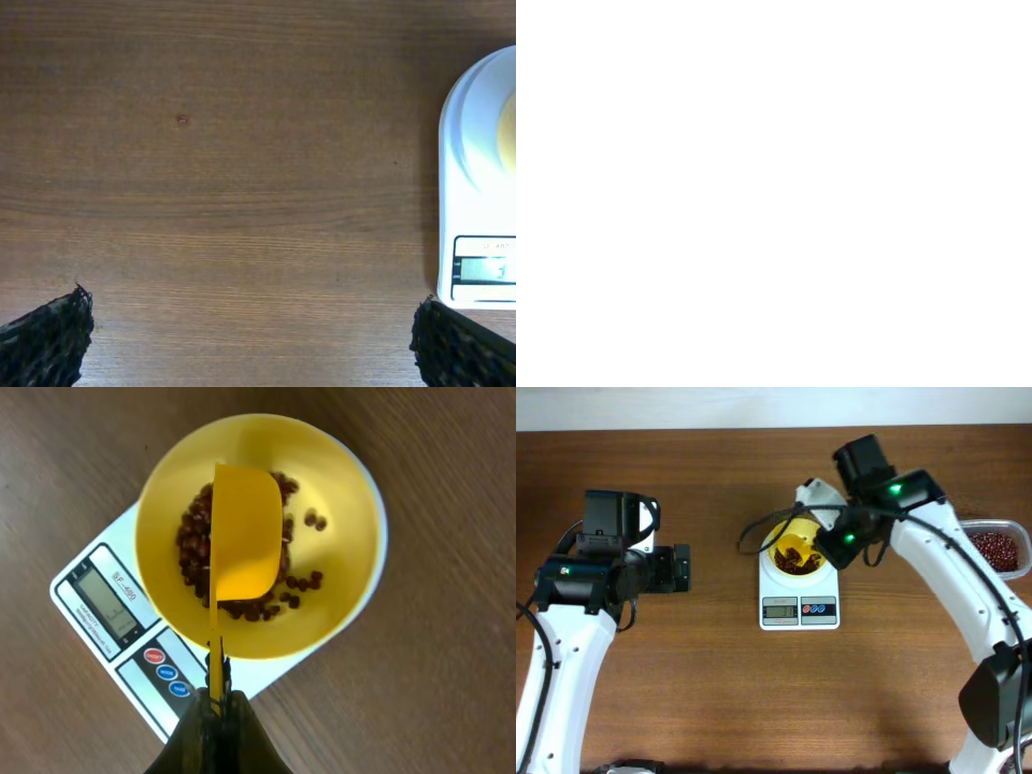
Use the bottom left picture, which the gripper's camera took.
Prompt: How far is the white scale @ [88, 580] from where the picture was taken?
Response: The distance between the camera and the white scale @ [88, 580] comes out to 23.6 centimeters.

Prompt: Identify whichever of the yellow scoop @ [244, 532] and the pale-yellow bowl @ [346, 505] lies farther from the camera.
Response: Measured from the camera, the farther of the yellow scoop @ [244, 532] and the pale-yellow bowl @ [346, 505] is the pale-yellow bowl.

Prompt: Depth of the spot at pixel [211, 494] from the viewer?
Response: Relative to the camera, the spot at pixel [211, 494] sits at a depth of 19.7 centimeters.

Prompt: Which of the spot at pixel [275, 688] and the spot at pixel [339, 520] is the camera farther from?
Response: Ranking the spot at pixel [275, 688] and the spot at pixel [339, 520] by depth, the farther comes out as the spot at pixel [275, 688].

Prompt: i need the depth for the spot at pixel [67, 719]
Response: The estimated depth of the spot at pixel [67, 719] from the camera is 25.8 centimeters.

